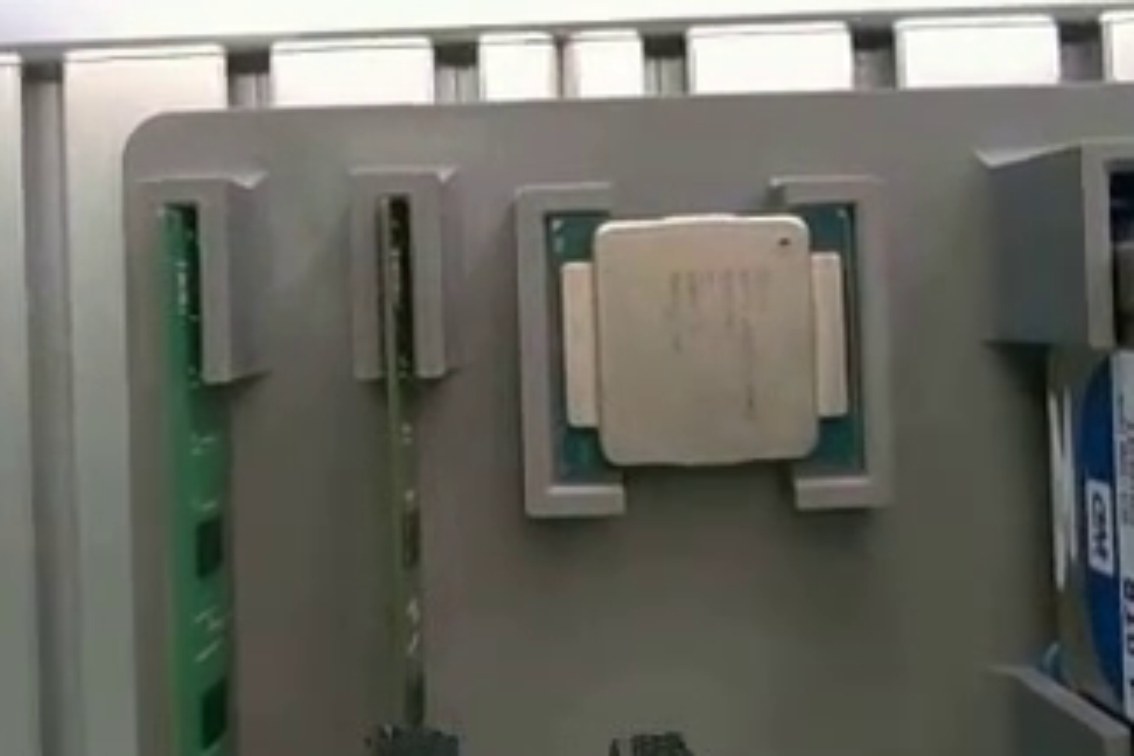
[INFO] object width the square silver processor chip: 3.7 cm
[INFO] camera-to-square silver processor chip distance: 24.1 cm
